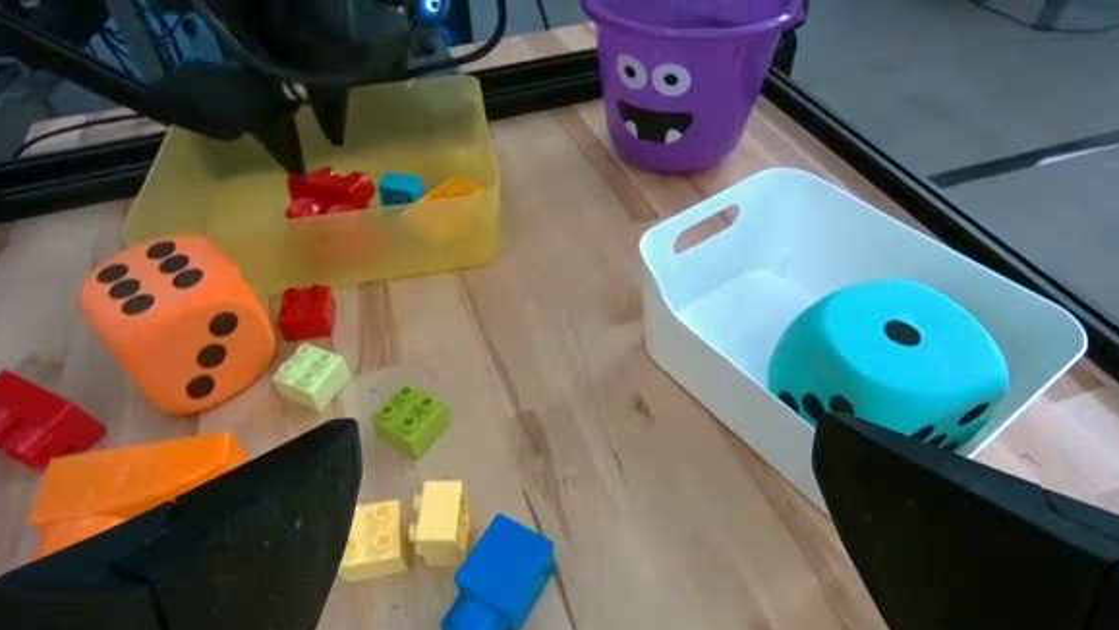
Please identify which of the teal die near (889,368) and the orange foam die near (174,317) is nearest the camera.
teal die

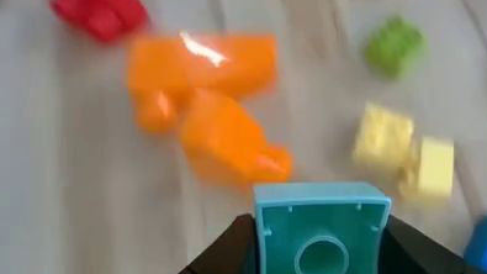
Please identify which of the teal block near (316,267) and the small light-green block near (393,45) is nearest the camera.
teal block

